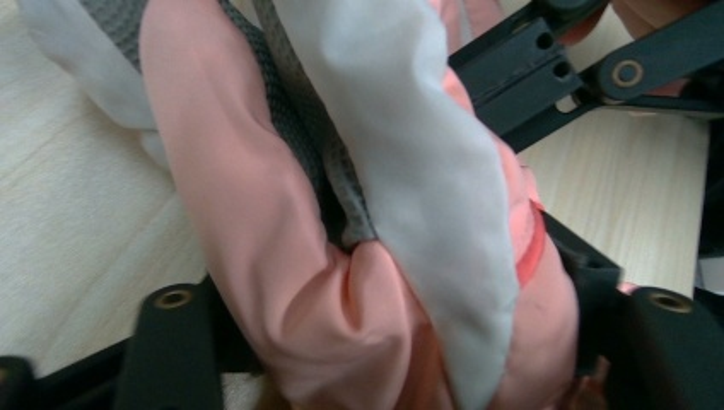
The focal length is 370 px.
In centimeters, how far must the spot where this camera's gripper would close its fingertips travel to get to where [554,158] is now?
10.1

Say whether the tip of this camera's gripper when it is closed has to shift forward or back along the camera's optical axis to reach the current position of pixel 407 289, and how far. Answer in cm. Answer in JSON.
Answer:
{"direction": "back", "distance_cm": 5.2}

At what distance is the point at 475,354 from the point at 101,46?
0.08m

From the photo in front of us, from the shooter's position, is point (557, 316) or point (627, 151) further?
point (627, 151)

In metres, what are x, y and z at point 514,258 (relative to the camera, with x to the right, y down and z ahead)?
(0.026, 0.009, 0.063)

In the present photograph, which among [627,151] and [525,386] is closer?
[525,386]

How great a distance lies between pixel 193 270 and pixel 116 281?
1.7 centimetres

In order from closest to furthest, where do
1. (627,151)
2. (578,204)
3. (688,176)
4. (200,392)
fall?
(200,392) → (578,204) → (627,151) → (688,176)

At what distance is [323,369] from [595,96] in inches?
2.85

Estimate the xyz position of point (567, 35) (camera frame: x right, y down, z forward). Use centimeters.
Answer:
(4.3, -3.6, 7.7)

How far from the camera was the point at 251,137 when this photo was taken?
0.06m

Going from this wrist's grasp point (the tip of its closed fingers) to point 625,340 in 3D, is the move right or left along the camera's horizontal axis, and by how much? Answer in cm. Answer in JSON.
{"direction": "right", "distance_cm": 3.5}

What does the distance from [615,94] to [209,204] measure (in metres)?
0.08

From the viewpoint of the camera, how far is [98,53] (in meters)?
0.07

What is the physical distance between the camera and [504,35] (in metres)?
0.07

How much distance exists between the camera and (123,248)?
92 mm

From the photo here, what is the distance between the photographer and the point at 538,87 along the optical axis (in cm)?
7.1

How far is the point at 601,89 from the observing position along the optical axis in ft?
0.23

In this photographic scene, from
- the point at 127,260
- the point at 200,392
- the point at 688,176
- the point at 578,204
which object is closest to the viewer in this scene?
the point at 200,392

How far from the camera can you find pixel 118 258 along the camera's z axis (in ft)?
0.30

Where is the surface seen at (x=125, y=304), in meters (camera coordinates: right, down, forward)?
(-0.058, 0.024, 0.090)

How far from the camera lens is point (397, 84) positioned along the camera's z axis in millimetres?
53

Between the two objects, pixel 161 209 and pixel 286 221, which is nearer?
pixel 286 221

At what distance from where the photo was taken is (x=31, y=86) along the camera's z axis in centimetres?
9.1

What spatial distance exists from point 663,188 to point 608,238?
62 mm

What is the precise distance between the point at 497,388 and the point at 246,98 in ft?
0.21

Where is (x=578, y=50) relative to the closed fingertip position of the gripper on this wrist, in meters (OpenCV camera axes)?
(0.104, -0.089, 0.080)
